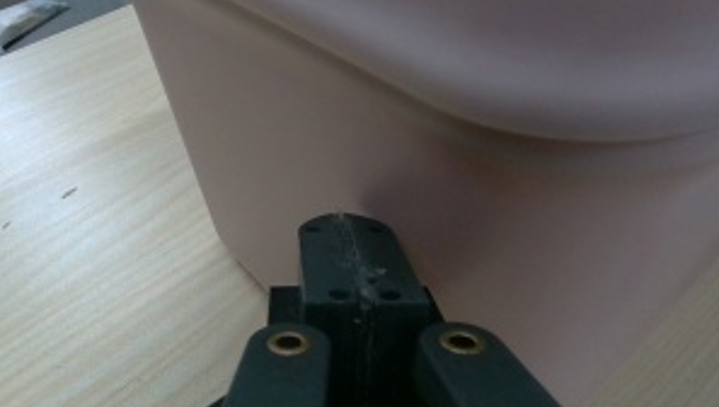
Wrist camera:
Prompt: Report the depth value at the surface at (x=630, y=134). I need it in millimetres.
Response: 67

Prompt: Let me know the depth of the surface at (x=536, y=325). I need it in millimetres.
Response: 98

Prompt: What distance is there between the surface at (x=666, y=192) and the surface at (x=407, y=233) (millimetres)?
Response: 40

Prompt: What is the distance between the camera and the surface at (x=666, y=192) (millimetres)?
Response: 83

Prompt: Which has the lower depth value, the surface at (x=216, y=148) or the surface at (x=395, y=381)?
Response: surface at (x=395, y=381)

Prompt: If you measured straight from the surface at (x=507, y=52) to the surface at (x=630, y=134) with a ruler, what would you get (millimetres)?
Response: 18

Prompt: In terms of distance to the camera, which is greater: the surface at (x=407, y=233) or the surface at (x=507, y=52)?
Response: surface at (x=407, y=233)

